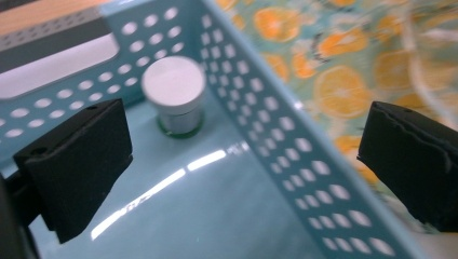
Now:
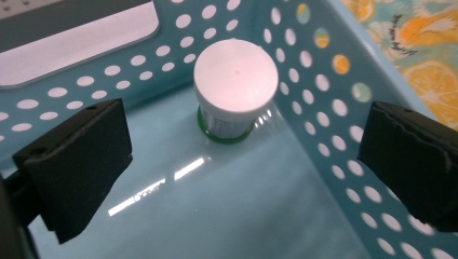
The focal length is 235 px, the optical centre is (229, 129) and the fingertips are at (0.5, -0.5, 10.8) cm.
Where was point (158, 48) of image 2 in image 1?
[120, 66]
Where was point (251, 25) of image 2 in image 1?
[192, 46]
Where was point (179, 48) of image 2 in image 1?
[138, 66]
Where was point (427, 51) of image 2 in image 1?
[337, 59]
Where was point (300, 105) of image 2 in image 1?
[233, 102]
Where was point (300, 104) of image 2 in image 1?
[232, 101]
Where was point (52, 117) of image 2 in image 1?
[38, 124]
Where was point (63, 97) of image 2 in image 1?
[48, 107]
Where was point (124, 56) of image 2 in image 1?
[95, 74]
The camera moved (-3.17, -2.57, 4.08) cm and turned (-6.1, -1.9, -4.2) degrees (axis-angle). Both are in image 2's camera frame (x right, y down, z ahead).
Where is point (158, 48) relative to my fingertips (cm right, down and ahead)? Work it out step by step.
Match in image 1: (120, 66)
Lens distortion: small
With the camera's turn undone = (120, 66) rotated by (6.1, 1.9, 4.2) degrees = (131, 32)
Shift in x = 131 - 158 = -27 px
Pixels from centre = 131 - 229 = -98 px
Depth = (focal length × move right - pixels from centre × move ahead) / shift = (235 × (-3.17) - (-98) × 4.08) / (-27) = (-744.95 - (-399.84)) / (-27) = -345.11 / (-27) = 12.8 cm
Right of the camera = (x - centre x) × depth / focal length = (158 - 229) × 12.8 / 235 = -3.9 cm
Down from the camera = (y - centre y) × depth / focal length = (48 - 129) × 12.8 / 235 = -4.4 cm
From the fingertips = (right, down, depth) - fingertips = (-3.9, -4.4, 12.8) - (0.5, -0.5, 10.8) = (-4.4, -3.9, 2.0) cm
Between the fingers? no
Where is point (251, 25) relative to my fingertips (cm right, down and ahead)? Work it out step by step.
Match in image 1: (192, 46)
Lens distortion: small
With the camera's turn undone = (192, 46) rotated by (6.1, 1.9, 4.2) degrees = (206, 15)
Shift in x = 206 - 251 = -45 px
Pixels from centre = 206 - 229 = -23 px
Depth = (focal length × move right - pixels from centre × move ahead) / shift = (235 × (-3.17) - (-23) × 4.08) / (-45) = (-744.95 - (-93.84)) / (-45) = -651.11 / (-45) = 14.5 cm
Right of the camera = (x - centre x) × depth / focal length = (251 - 229) × 14.5 / 235 = 1.4 cm
Down from the camera = (y - centre y) × depth / focal length = (25 - 129) × 14.5 / 235 = -6.4 cm
From the fingertips = (right, down, depth) - fingertips = (1.4, -6.4, 14.5) - (0.5, -0.5, 10.8) = (0.9, -5.9, 3.7) cm
Between the fingers? no
